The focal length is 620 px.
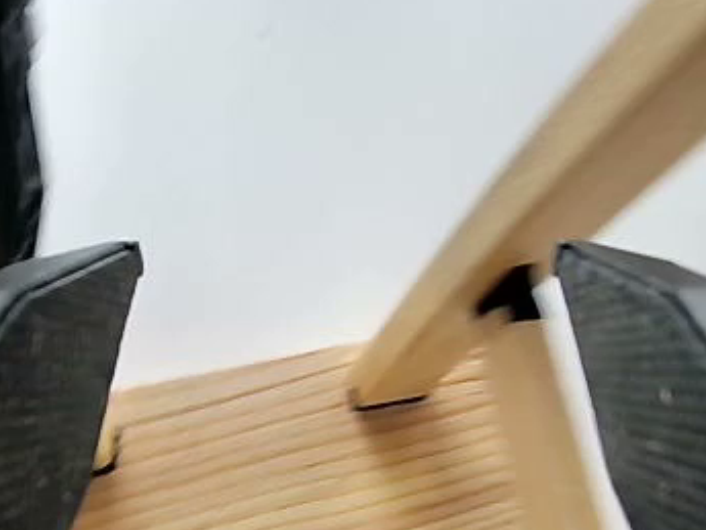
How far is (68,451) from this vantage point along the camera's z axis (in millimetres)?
83

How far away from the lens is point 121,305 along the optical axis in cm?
9.8

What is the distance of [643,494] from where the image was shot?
0.078m

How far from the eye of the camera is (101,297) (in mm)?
90

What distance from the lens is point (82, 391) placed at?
0.281ft

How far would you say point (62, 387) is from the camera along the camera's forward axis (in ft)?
0.261

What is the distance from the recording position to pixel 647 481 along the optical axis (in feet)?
0.252

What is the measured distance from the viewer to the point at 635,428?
79mm

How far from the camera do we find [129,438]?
26.3cm
